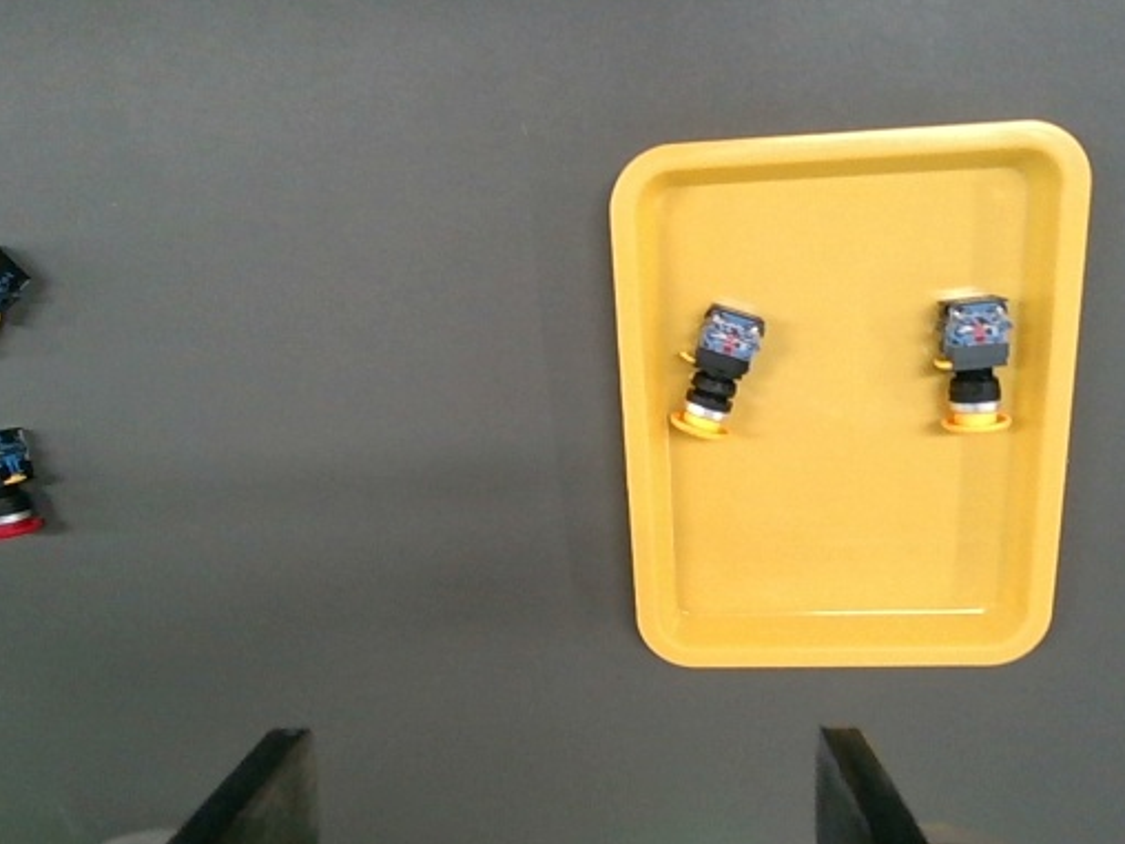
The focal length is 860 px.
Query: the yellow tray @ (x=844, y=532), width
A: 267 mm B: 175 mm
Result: A
